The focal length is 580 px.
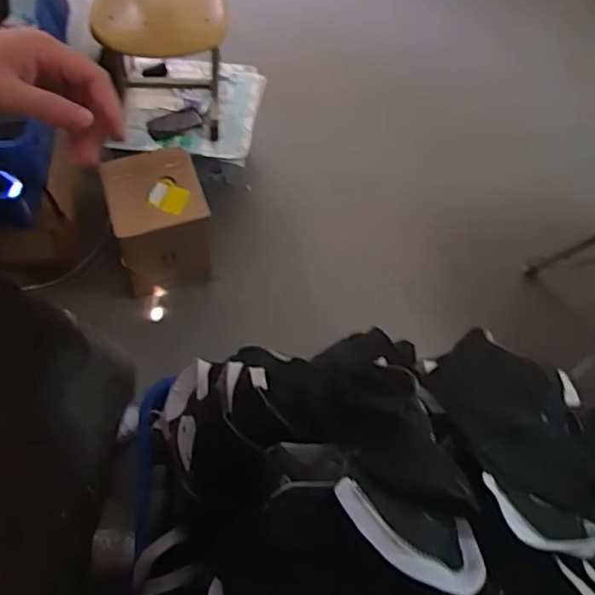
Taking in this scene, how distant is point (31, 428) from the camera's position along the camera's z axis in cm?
55.3

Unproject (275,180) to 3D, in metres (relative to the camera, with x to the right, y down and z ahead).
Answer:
(-0.084, -0.445, 2.178)

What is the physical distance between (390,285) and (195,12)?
115.4cm

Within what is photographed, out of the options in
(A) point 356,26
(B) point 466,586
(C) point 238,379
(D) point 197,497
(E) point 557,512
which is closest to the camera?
(B) point 466,586

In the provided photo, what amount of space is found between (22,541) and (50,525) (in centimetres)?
6.7

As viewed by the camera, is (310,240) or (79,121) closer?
(79,121)

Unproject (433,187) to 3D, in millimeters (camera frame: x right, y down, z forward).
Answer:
(502, -410, 2177)

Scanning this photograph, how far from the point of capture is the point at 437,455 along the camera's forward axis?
750mm

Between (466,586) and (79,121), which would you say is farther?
(466,586)

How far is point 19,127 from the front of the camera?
109.9 centimetres

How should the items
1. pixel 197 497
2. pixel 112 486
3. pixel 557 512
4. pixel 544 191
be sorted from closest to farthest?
pixel 557 512
pixel 197 497
pixel 112 486
pixel 544 191

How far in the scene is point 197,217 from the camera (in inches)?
58.17

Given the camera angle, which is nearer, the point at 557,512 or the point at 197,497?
the point at 557,512

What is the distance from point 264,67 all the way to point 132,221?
1079mm

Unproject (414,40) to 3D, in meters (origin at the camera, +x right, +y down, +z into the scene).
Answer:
(0.459, -1.015, 2.267)

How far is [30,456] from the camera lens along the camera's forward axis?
1.743 feet

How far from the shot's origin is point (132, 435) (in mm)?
1541

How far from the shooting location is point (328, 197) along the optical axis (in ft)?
7.211

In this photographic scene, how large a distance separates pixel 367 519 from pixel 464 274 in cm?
152.0

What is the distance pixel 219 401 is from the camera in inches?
44.64

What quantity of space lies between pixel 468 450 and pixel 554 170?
61.37 inches

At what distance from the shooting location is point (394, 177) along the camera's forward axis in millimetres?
2194

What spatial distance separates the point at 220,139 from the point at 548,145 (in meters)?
1.152
